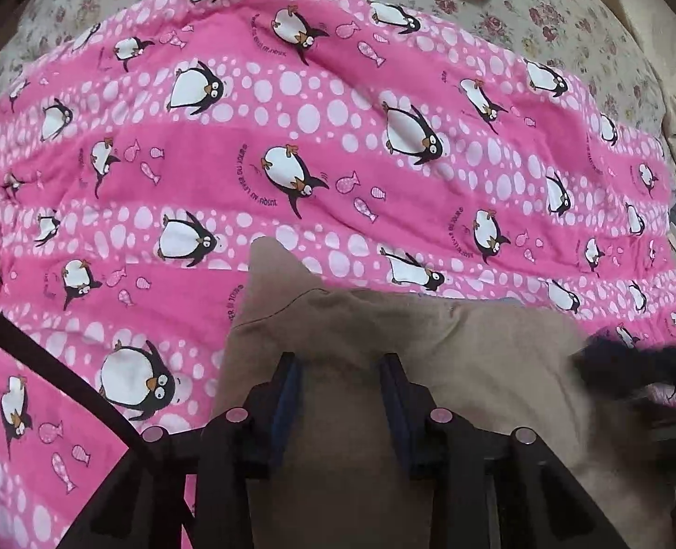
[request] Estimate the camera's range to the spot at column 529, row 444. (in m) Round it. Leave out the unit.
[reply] 0.06
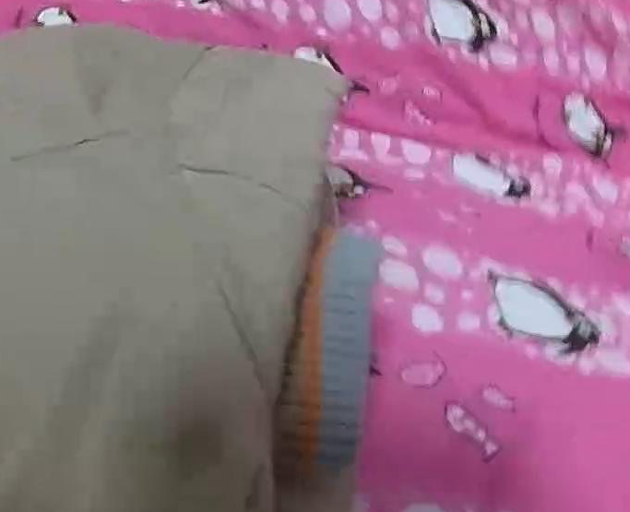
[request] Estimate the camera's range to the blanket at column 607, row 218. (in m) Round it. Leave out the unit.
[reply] 0.31
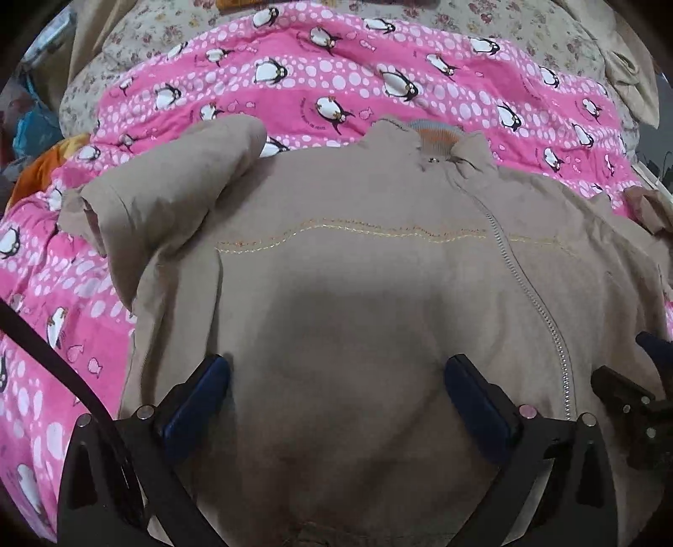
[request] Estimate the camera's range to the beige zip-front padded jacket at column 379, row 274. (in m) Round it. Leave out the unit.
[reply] 0.13
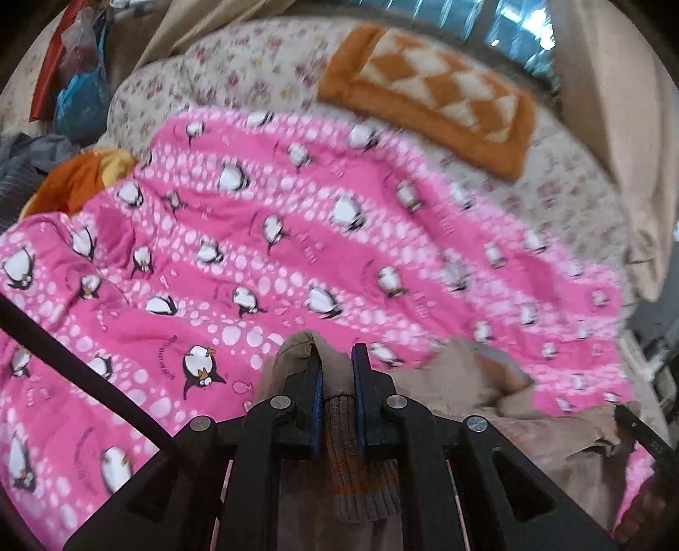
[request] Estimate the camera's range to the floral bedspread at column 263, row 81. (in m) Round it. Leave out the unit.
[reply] 0.35
